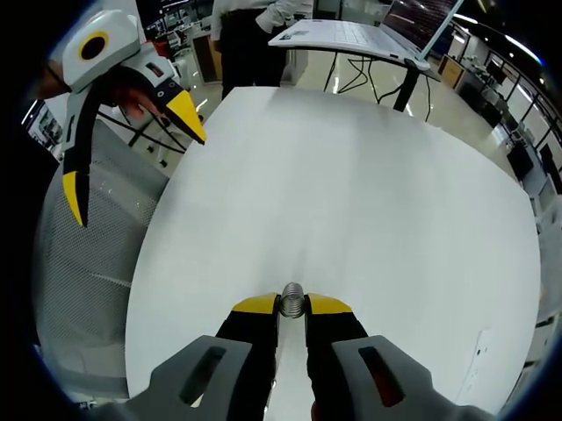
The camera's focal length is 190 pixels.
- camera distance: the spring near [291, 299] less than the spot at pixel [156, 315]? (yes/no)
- Yes.
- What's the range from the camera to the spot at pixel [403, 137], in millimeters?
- 285 mm.
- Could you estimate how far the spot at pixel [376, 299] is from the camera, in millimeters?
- 180 mm.
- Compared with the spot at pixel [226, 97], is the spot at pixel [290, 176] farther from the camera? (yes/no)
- No.
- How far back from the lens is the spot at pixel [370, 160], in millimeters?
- 257 mm.
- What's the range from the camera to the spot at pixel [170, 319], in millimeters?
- 170 mm.
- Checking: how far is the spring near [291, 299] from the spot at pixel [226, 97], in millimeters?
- 411 mm.
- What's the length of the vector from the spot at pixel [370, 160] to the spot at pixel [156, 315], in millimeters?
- 375 mm.
